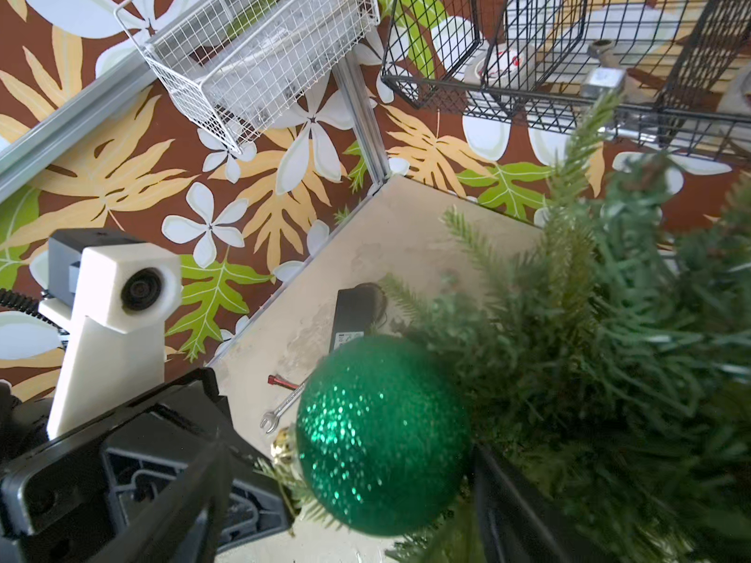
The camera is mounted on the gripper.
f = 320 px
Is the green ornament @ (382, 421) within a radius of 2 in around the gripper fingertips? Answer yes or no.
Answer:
Yes.
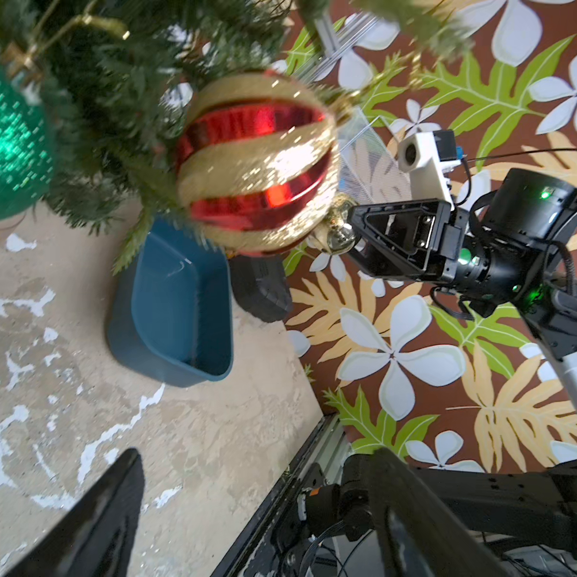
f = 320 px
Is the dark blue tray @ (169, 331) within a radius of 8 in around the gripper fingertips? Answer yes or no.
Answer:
No.
